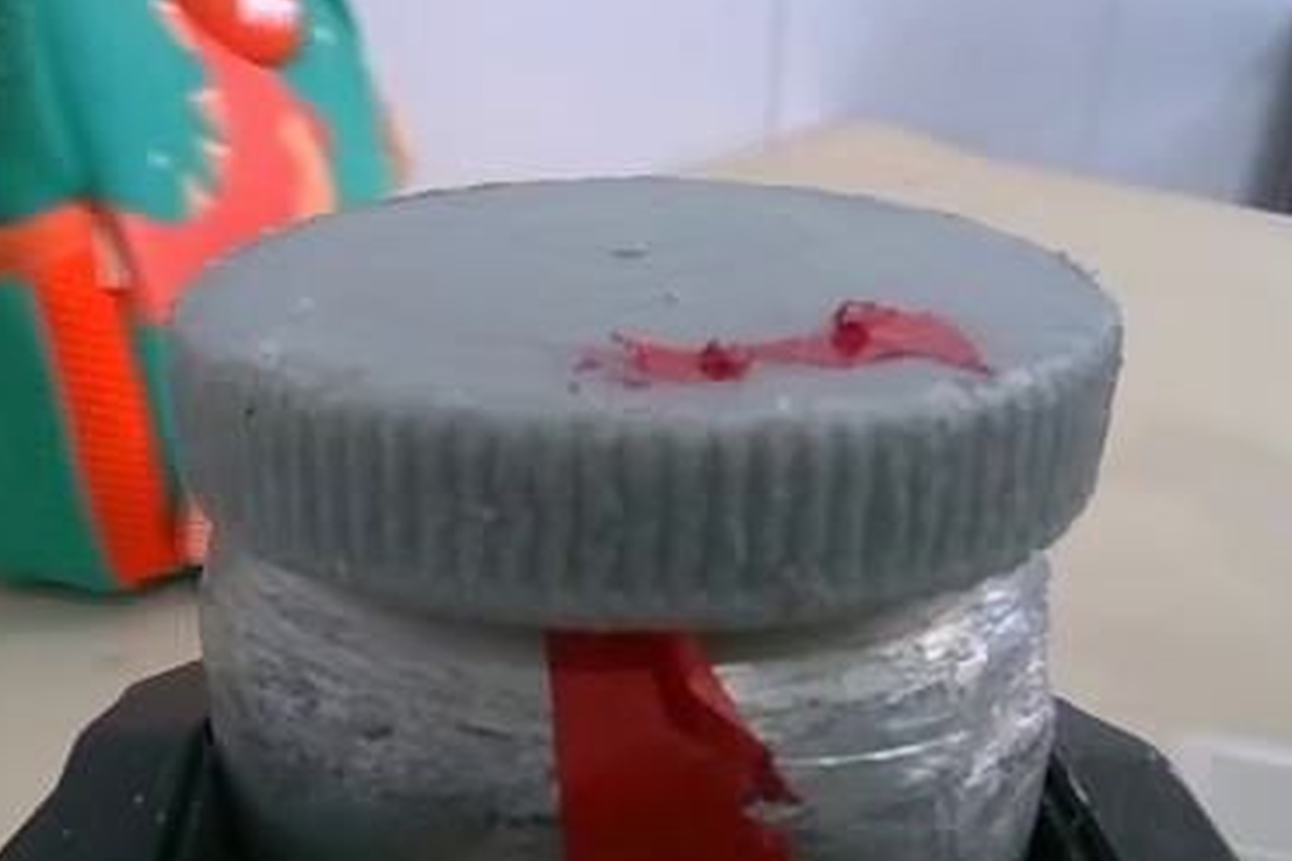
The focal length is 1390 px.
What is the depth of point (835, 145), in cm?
82.8
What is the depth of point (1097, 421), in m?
0.064
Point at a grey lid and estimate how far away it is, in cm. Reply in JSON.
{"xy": [418, 414], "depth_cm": 5.7}
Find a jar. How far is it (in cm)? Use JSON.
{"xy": [635, 502], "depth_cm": 5.6}
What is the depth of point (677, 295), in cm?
6.9
